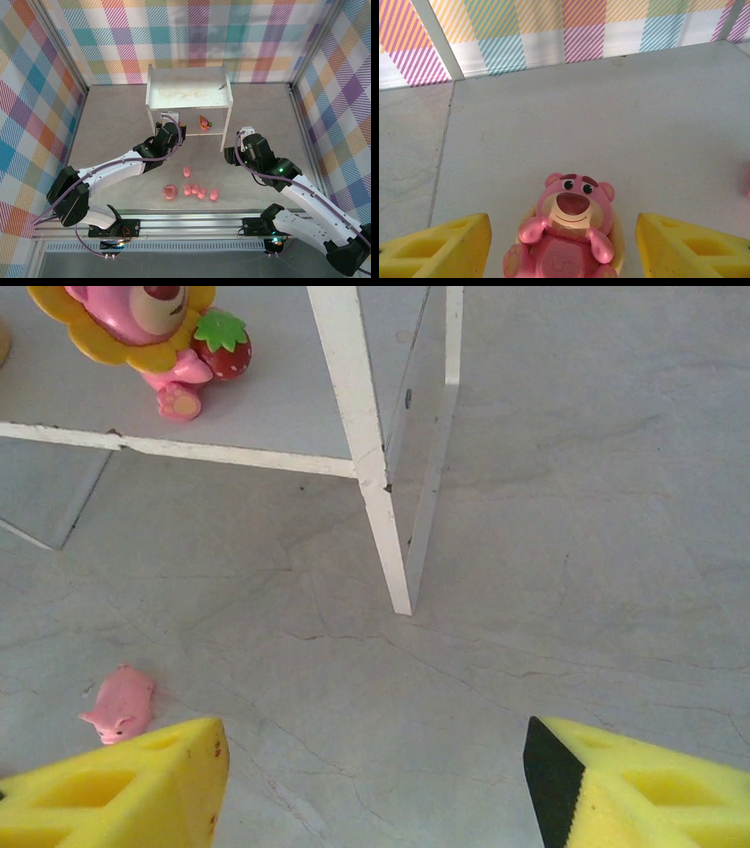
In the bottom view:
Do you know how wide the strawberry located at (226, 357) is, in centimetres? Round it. 2
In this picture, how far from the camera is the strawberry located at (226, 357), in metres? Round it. 0.16
